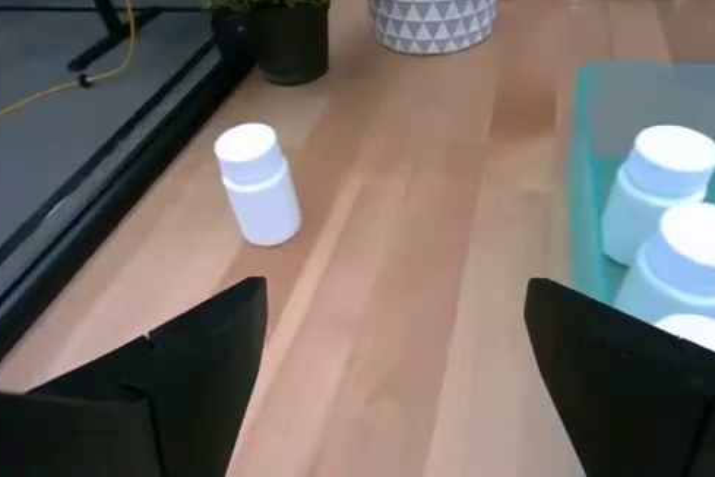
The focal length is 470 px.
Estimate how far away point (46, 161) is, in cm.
202.6
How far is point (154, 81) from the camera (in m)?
2.45
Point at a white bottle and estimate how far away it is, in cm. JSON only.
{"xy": [666, 170], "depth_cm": 22.4}
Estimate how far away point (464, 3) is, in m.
0.43
